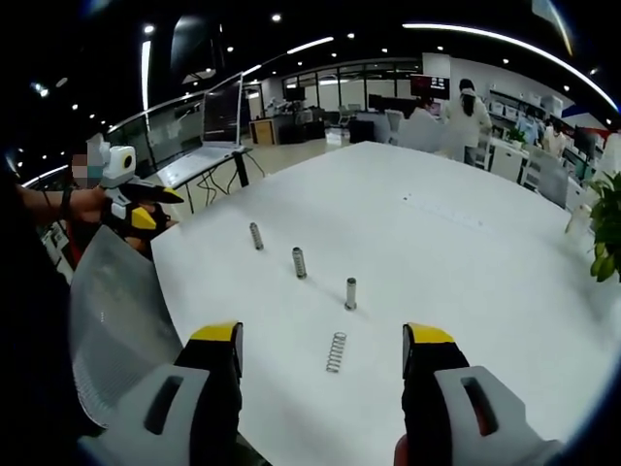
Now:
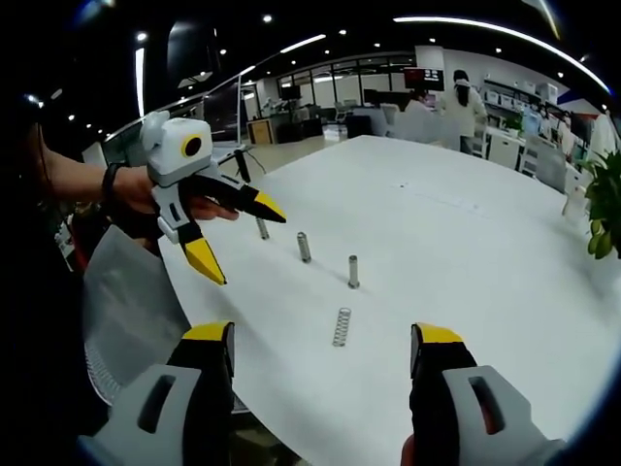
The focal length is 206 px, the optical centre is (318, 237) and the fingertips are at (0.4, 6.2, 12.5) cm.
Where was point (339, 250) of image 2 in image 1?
[336, 267]
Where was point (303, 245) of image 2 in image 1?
[298, 260]
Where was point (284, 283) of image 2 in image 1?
[279, 300]
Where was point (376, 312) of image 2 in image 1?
[373, 337]
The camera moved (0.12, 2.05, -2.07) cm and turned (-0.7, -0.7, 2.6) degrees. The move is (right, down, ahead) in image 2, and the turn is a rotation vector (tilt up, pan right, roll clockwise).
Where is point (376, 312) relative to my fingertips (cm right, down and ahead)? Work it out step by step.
Same point in image 1: (373, 337)
Lens distortion: too large to triangulate
Depth by eye ~ 25.9 cm
Right of the camera ~ 7.9 cm
Down from the camera ~ 10.2 cm
Offset = (right, down, depth) - fingertips = (7.9, 10.2, 25.9) - (0.4, 6.2, 12.5) = (7.5, 4.0, 13.4) cm
Would the fingertips close on that exact spot? no
